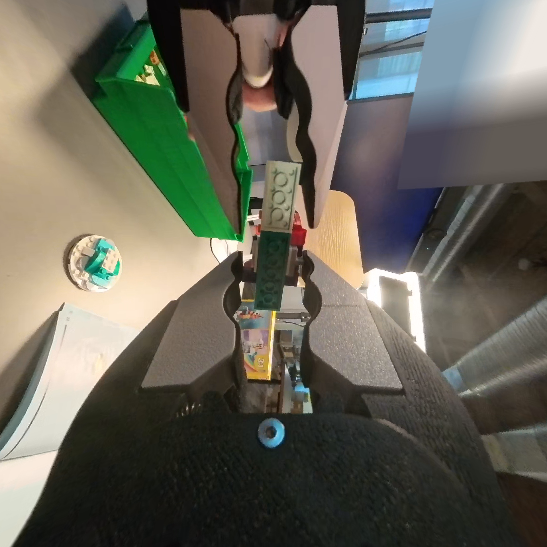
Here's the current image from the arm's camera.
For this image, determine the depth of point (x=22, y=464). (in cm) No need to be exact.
19 cm from the camera.
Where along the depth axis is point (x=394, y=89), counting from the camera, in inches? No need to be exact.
About 93 in from the camera.
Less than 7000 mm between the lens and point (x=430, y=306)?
yep
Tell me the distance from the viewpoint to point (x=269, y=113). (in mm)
Maybe 2537 mm.
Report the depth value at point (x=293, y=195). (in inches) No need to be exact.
Looks like 4 in.
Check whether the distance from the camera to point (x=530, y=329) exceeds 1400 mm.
yep
